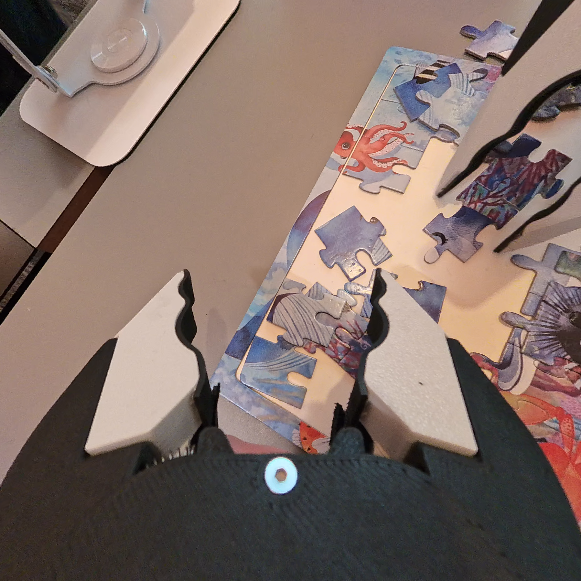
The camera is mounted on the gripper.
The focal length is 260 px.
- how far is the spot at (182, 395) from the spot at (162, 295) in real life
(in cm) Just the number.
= 5.3
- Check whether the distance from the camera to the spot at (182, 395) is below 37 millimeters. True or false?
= False
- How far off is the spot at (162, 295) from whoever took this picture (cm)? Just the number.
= 10.5
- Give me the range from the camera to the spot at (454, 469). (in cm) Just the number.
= 5.4
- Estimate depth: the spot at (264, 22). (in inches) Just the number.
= 9.7
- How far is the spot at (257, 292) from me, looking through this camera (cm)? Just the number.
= 19.1
